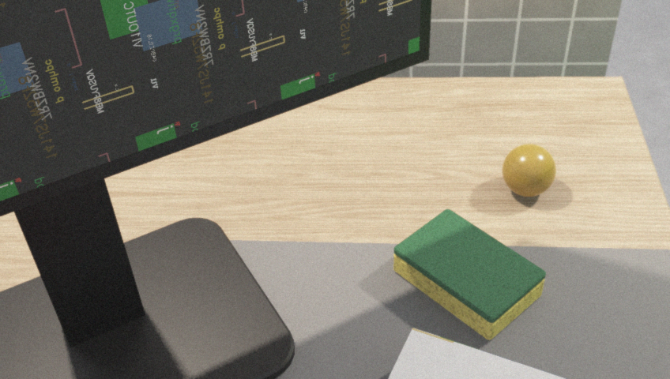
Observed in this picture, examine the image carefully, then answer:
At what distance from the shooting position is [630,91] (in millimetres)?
2313

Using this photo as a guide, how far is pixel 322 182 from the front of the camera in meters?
0.708

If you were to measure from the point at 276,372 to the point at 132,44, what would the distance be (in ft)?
0.782

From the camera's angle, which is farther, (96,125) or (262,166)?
(262,166)

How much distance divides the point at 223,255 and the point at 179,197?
92 mm

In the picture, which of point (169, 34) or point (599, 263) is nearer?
point (169, 34)

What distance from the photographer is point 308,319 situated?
59.9 cm

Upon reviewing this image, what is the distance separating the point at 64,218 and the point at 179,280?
0.427ft

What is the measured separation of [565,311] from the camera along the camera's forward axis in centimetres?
59.6

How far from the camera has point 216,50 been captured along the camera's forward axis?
47.9 cm

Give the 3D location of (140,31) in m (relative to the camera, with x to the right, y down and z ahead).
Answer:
(-0.105, -0.085, 0.448)

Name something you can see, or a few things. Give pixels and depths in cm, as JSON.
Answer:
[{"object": "sponge", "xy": [468, 272], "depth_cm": 59.2}]

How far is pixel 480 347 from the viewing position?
0.575 m

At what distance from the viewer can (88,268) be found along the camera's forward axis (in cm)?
54.2

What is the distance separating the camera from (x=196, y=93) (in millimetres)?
490

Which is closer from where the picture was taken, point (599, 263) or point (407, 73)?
point (599, 263)

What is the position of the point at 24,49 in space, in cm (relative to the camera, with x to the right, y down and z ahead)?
(-15.7, -7.1, 42.1)

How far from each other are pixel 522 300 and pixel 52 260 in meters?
0.316
